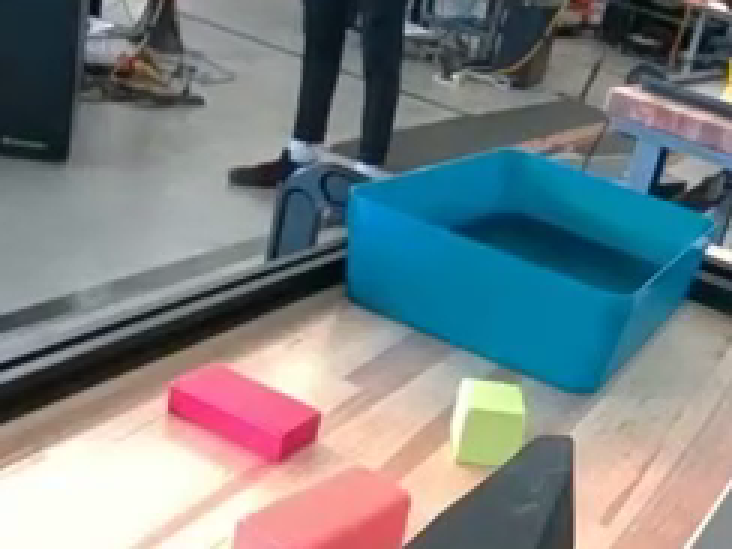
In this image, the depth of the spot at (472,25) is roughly 15 ft.
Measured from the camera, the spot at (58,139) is 11 ft away.
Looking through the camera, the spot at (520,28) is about 15 ft away.
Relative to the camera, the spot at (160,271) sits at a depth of 9 ft.
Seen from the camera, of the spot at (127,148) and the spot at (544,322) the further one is the spot at (127,148).
